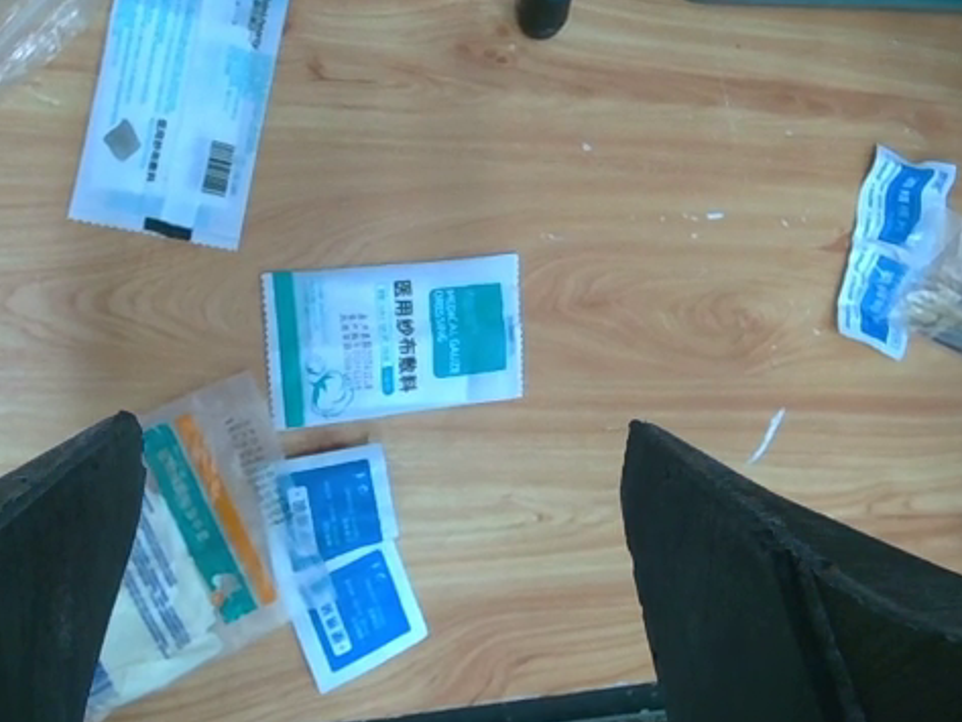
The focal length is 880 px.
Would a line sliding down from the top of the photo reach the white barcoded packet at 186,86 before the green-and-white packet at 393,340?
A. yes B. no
A
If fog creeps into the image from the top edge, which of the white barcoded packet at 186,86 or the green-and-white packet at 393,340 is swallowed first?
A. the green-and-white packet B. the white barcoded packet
B
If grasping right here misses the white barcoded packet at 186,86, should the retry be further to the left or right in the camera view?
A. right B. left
B
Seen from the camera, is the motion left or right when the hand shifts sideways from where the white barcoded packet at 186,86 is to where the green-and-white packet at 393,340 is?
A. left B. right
B
